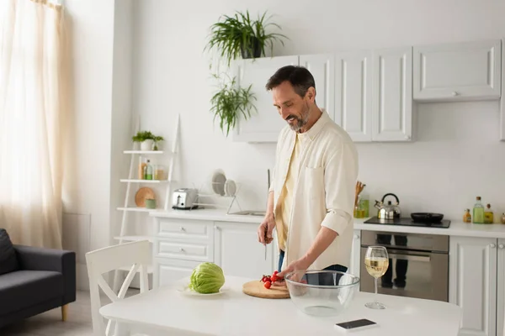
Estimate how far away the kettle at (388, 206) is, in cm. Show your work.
Opposite edges: (387, 193), (387, 219)
Actual size ~ 20.4 cm
Size in the image = 219 - 193 = 26 px
Focal length ~ 520 px
Depth = focal length * actual size / size in the image = 520 * 20.4 / 26 = 408.0 cm
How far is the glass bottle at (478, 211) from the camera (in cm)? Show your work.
Opposite edges: (478, 196), (477, 223)
Actual size ~ 20.3 cm
Size in the image = sqrt((478 - 477)**2 + (223 - 196)**2) = 27 px
Depth = focal length * actual size / size in the image = 520 * 20.3 / 27 = 391.0 cm
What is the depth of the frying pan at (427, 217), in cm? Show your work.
Opposite edges: (411, 217), (443, 217)
Actual size ~ 23.9 cm
Size in the image = 443 - 411 = 32 px
Depth = focal length * actual size / size in the image = 520 * 23.9 / 32 = 388.4 cm
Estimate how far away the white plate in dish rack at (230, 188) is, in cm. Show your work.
Opposite edges: (230, 179), (230, 196)
Actual size ~ 15.4 cm
Size in the image = 196 - 179 = 17 px
Depth = focal length * actual size / size in the image = 520 * 15.4 / 17 = 471.1 cm
